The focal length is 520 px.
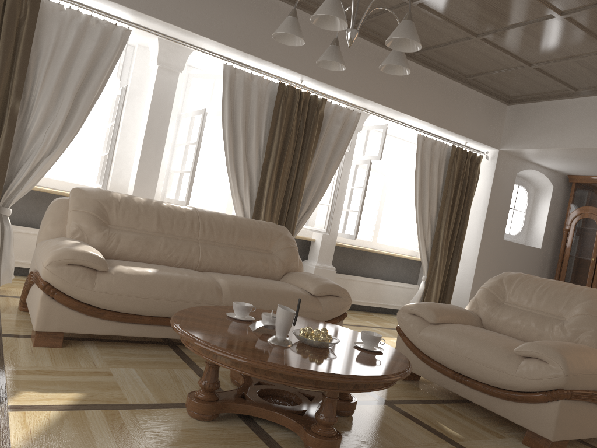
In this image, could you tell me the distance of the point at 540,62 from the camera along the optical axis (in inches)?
195

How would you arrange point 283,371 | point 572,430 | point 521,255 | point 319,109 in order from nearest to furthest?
point 283,371
point 572,430
point 319,109
point 521,255

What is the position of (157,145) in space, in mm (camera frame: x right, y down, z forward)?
(-1287, -717, 4725)

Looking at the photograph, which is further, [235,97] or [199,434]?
[235,97]

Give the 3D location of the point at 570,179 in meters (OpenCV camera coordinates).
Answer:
(3.66, -0.59, 6.96)

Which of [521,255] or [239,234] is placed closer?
[239,234]

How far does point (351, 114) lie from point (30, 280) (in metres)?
3.45

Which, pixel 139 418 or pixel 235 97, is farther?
pixel 235 97

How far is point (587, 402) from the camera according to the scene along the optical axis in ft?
9.24

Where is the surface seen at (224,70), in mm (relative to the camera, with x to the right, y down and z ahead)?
(-657, -1368, 4604)

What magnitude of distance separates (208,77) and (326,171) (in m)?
1.50

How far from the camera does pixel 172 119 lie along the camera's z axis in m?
5.13

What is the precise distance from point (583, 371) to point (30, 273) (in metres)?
3.24

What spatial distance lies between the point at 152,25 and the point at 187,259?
79.8 inches

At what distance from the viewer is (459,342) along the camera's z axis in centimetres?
324

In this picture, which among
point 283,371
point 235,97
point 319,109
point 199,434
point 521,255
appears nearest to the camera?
point 283,371

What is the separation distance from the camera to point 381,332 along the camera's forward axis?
17.6 ft

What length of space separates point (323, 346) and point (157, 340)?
1489 mm

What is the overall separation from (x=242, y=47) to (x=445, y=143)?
3.16 m

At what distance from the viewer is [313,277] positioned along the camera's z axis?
3916 millimetres

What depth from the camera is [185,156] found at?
4.99 metres

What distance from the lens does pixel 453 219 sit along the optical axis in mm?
6229

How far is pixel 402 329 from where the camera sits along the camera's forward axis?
144 inches
